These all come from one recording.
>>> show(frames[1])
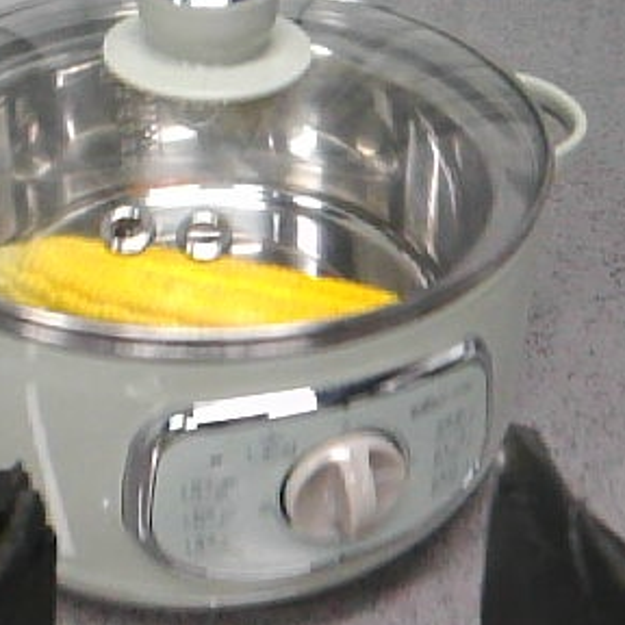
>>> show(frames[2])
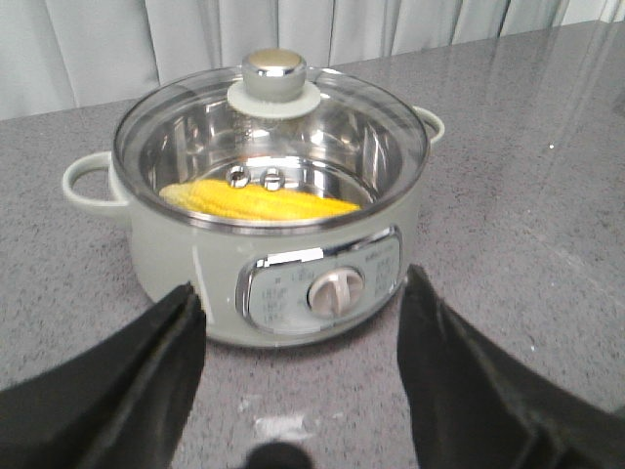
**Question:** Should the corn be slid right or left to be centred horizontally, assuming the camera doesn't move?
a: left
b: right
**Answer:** b: right

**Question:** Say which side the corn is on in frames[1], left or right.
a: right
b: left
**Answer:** b: left

